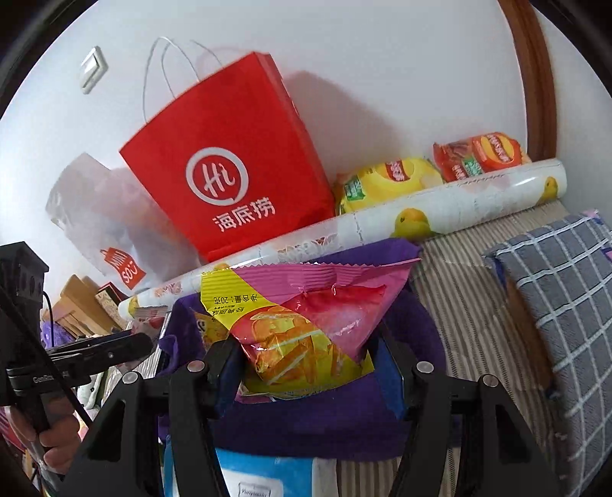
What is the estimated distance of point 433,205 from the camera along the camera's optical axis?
237 millimetres

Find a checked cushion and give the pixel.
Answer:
[562,290]

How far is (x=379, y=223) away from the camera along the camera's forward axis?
0.253 m

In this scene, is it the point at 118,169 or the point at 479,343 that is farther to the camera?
the point at 118,169

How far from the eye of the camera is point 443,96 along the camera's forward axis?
0.918ft

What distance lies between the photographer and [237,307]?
0.099 metres

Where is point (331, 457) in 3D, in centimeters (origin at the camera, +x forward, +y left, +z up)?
(12.6, -1.5, -14.3)

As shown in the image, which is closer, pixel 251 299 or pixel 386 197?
pixel 251 299

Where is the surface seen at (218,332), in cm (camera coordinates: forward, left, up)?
(24.3, 10.4, -8.2)

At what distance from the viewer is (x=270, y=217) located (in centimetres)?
30.9

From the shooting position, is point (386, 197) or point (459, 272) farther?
point (386, 197)

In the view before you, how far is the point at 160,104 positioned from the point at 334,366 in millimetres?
463

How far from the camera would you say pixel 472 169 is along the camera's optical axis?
279mm

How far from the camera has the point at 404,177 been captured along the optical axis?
0.305m

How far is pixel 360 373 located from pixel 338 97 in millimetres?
370

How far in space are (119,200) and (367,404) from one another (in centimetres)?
43.6

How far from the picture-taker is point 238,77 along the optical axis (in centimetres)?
18.1

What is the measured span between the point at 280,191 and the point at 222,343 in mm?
226
